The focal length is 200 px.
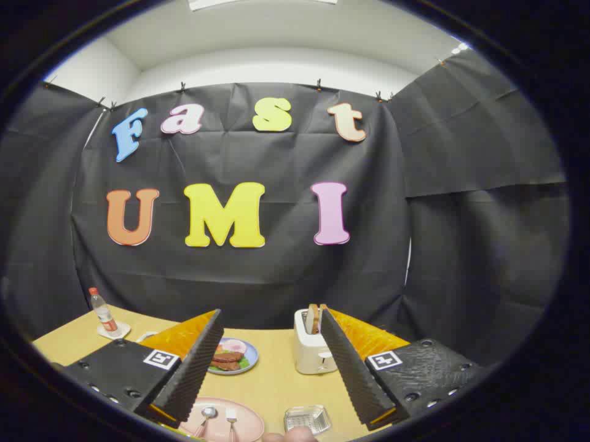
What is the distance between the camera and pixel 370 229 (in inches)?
34.37

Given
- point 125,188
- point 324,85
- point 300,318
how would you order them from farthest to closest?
point 324,85 → point 125,188 → point 300,318

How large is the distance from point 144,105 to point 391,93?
5.229 feet

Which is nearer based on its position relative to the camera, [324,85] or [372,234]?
[372,234]

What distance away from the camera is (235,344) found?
1.621 feet

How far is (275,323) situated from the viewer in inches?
29.68

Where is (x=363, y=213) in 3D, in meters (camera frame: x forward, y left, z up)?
(0.885, -0.320, 0.038)

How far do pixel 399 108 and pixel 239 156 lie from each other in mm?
979

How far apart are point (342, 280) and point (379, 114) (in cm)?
107.8

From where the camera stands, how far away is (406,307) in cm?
77.6

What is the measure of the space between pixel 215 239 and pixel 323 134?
76.8 centimetres

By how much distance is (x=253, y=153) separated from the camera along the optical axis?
83.4cm

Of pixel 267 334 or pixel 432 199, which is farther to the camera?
pixel 432 199

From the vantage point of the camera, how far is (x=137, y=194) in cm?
70.2

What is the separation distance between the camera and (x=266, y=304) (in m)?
0.758

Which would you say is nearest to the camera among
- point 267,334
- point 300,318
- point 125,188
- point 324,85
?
point 300,318

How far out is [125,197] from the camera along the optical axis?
2.234 ft

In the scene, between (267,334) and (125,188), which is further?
(125,188)

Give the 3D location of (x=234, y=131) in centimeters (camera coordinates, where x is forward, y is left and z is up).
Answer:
(83.0, 28.2, 49.7)

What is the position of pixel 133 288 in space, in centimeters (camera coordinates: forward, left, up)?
(63.6, 74.6, -36.6)

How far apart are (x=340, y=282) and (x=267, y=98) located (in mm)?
1147

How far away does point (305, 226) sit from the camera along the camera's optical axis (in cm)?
83.5

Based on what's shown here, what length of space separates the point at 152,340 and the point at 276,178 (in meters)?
0.830
